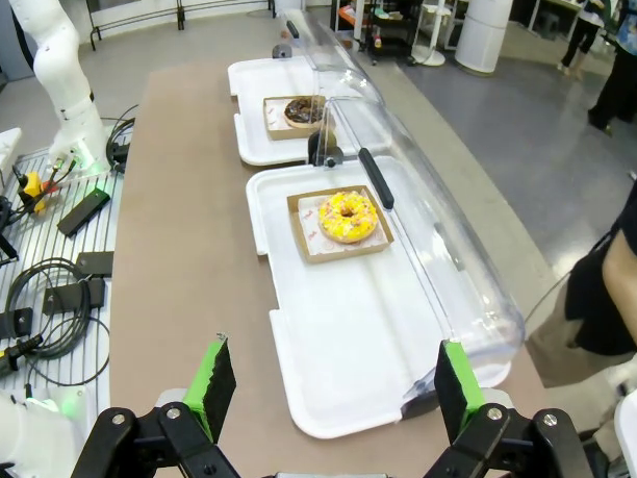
In the actual world, the spot at (387, 75) is how far from the spot at (177, 302)?
Answer:
around 2766 millimeters
Point to a yellow donut.
Answer:
(347, 216)
Locate a domed lid with one point.
Answer:
(430, 250)
